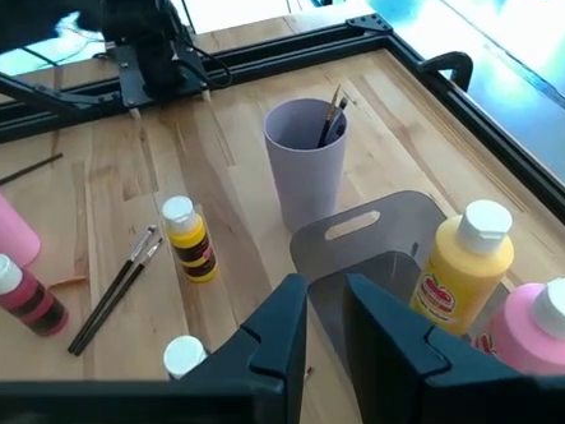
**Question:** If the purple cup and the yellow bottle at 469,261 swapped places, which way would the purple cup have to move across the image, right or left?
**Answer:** right

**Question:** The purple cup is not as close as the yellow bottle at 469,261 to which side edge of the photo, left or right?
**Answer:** right

